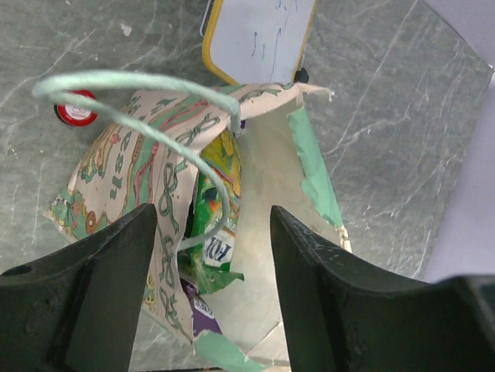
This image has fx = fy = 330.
<question>If you cut the photo in half but wanted to keep the part of the bag near <127, 170>, which half would you keep, right or left?</question>
<answer>Left.</answer>
<question>For someone being photographed and looking back at this camera, is the bag near <127, 170> on their right or left?</question>
<answer>Right.</answer>
